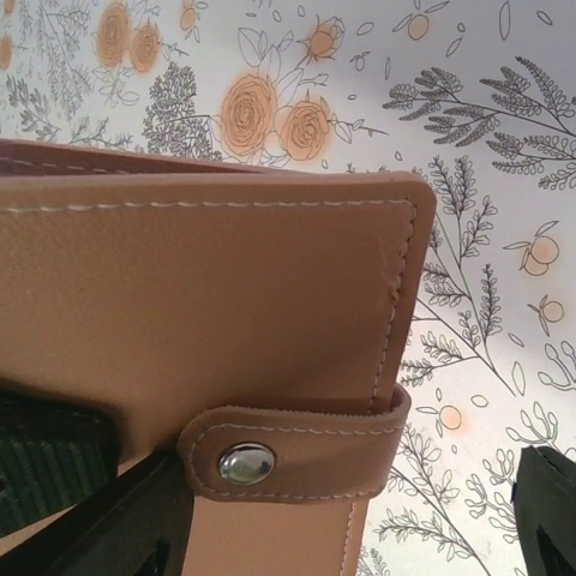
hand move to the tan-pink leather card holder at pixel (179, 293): 0.025 m left / 0.041 m up / 0.009 m back.
